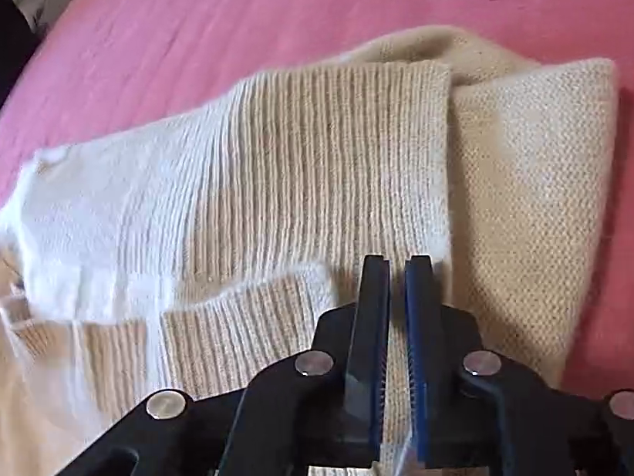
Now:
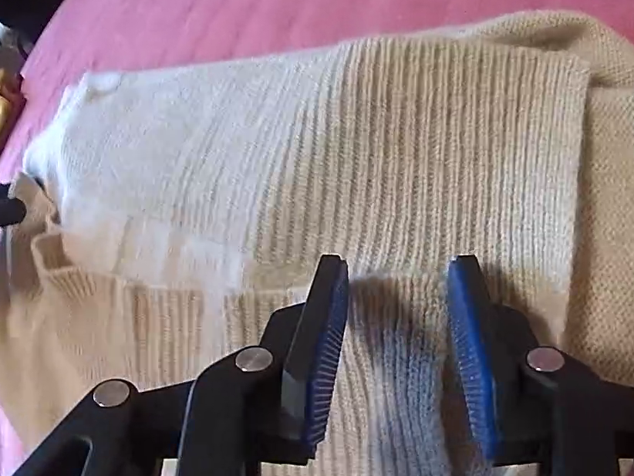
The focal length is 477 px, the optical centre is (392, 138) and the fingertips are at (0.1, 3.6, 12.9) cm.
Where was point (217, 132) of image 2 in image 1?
[149, 180]
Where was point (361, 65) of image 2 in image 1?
[252, 98]
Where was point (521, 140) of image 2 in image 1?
[394, 141]
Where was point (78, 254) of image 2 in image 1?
[41, 308]
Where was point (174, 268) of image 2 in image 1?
[121, 305]
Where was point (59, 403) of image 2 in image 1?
[36, 452]
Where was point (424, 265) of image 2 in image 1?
[315, 262]
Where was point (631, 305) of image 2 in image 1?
[509, 271]
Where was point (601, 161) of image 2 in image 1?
[470, 150]
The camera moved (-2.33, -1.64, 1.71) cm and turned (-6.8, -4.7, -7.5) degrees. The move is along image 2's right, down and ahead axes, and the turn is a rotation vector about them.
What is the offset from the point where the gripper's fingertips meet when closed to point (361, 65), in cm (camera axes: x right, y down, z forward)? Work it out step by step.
Same point in image 1: (252, 98)
Lens distortion: too large to triangulate
Depth by eye ≈ 16.6 cm
Right of the camera = (x - centre x) × depth / focal length = (361 - 392) × 16.6 / 477 = -1.1 cm
Down from the camera = (y - centre y) × depth / focal length = (65 - 138) × 16.6 / 477 = -2.5 cm
From the fingertips = (right, down, depth) - fingertips = (-1.1, -2.5, 16.6) - (0.1, 3.6, 12.9) = (-1.2, -6.1, 3.7) cm
Is that point where the fingertips would close? no
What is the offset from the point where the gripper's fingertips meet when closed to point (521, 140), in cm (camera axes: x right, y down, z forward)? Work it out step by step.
Same point in image 1: (394, 141)
Lens distortion: small
Corrected for the turn = (394, 141) rotated by (6.8, 4.7, 7.5) degrees = (437, 87)
Disparity in x = 437 - 521 = -84 px
Pixels from centre = 437 - 392 = 45 px
Depth = (focal length × move right - pixels from centre × move ahead) / disparity = (477 × (-2.33) - 45 × 1.71) / (-84) = (-1111.41 - 76.95) / (-84) = -1188.36 / (-84) = 14.1 cm
Right of the camera ≈ 4.0 cm
Down from the camera ≈ 0.1 cm
From the fingertips = (right, down, depth) - fingertips = (4.0, 0.1, 14.1) - (0.1, 3.6, 12.9) = (3.9, -3.5, 1.2) cm
Is that point where the fingertips would close? no
